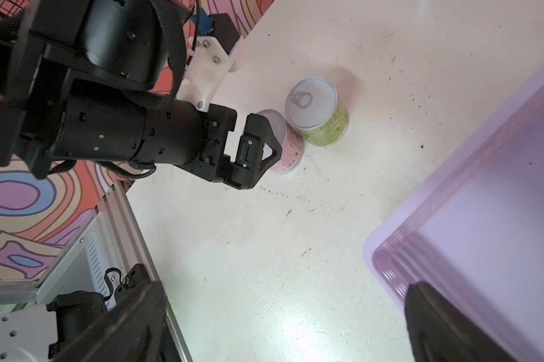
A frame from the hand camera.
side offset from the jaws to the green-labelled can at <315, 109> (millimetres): 33 right
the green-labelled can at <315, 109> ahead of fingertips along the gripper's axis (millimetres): 268
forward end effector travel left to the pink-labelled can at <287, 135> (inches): 10
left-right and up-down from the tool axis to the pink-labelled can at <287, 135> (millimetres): 5 left / 55 down
